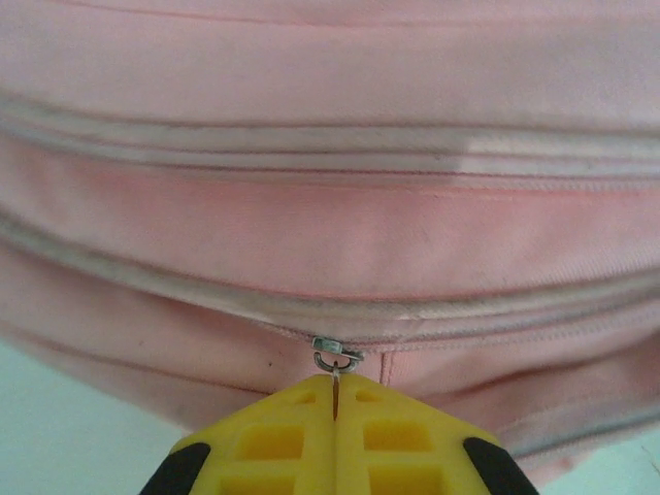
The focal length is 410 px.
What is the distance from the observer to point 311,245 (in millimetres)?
142

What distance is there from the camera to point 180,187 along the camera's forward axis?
0.467 feet

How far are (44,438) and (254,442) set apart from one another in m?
0.12

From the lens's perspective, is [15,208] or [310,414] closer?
[310,414]

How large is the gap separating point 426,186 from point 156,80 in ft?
0.34

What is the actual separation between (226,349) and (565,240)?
130 mm

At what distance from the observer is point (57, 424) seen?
146mm

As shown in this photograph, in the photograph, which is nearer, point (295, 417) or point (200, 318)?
point (295, 417)

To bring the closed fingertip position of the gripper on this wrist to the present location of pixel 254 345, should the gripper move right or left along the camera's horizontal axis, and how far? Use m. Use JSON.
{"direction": "left", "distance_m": 0.030}

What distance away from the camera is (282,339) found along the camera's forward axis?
146mm

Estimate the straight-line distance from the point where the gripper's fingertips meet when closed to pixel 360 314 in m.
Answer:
0.05

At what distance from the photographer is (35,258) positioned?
0.14 meters

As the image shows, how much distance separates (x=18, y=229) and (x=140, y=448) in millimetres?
93

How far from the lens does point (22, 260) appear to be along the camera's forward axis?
0.14 m

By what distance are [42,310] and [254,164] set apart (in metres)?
0.09

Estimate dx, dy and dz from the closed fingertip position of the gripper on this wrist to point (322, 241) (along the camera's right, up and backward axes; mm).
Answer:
(-5, 36, -48)

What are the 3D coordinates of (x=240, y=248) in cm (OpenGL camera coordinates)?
(-3.2, -0.1, -14.3)

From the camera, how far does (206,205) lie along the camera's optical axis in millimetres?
143

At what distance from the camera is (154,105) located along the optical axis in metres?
0.14

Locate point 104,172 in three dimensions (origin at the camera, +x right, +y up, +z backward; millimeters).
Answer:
(-80, 25, -141)

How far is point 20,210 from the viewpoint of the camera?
14.0cm

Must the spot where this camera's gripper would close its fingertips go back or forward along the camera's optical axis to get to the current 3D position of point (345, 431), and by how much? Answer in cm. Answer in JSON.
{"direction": "back", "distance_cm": 2.7}

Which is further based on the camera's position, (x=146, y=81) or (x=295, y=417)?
(x=146, y=81)

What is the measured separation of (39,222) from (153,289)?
4.6 centimetres

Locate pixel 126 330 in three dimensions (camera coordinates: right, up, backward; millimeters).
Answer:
(-75, -31, -147)
